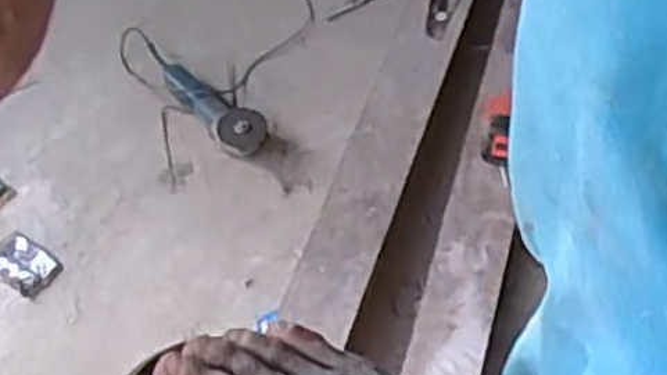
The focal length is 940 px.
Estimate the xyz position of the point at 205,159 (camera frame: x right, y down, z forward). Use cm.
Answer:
(-24.6, -5.5, 180.5)

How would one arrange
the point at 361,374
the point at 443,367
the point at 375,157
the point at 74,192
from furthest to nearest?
the point at 74,192 > the point at 375,157 > the point at 443,367 > the point at 361,374

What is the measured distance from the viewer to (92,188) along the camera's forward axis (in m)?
1.821

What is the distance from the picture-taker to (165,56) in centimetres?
196.9

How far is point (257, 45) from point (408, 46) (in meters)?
0.386

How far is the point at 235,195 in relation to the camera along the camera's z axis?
175.1 cm

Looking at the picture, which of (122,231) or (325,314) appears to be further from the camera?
(122,231)

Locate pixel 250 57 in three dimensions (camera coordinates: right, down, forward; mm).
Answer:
(-177, -275, 1993)

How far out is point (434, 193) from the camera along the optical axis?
1729 millimetres

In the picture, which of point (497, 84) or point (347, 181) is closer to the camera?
point (347, 181)

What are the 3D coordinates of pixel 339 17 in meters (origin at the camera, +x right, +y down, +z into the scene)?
(0.011, -0.358, 1.984)

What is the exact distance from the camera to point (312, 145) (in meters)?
1.824

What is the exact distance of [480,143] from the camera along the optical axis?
1680mm

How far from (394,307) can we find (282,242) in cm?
24.6

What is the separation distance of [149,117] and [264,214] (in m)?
0.355

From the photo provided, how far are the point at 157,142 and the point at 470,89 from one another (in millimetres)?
636

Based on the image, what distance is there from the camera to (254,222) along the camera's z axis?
1727mm

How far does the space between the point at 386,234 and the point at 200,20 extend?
2.325 ft

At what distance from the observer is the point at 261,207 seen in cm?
174.7

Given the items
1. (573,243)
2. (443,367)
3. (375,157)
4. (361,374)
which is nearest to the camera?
(573,243)

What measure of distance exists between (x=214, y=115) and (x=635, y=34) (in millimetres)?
1600

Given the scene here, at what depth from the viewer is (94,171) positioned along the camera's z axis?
184.5cm

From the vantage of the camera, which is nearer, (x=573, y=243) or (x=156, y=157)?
(x=573, y=243)
